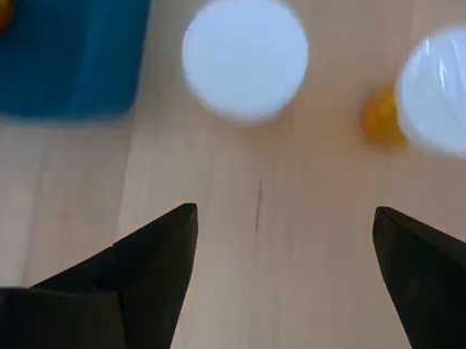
From the hand camera's perspective, the white cap @ (x=245, y=41) is offset from the gripper centerline by 5 cm up.
Measured sideways from the fingers, the position of the dark blue tray @ (x=54, y=71) is 12 cm left.
Depth-wise, along the approach, the white cap @ (x=245, y=41) lies in front of the fingers by 4 cm.
